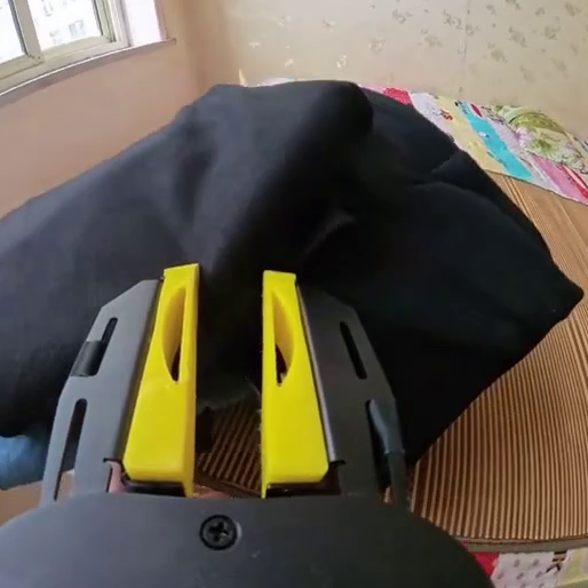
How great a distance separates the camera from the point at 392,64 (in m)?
1.203

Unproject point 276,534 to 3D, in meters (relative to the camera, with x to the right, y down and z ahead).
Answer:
(-0.001, 0.042, 0.048)

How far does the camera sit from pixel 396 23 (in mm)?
1066

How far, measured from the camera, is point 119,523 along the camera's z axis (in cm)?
4.3

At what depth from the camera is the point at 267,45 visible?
4.120 ft

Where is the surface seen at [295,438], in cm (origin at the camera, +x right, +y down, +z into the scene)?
(0.1, 3.3, 7.1)

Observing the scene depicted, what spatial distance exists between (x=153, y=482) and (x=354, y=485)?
43 mm

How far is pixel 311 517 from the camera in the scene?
5.1 centimetres

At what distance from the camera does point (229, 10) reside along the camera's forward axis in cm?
115.0

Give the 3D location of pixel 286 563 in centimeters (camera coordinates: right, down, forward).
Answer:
(0.1, 4.5, 4.4)

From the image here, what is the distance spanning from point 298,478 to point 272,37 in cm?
169.3

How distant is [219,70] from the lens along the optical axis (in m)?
1.380

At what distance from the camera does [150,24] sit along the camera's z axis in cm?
103.5

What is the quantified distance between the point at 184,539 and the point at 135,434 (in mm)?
29

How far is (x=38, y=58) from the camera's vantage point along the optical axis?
2.284 ft

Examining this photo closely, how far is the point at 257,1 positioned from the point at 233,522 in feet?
5.673
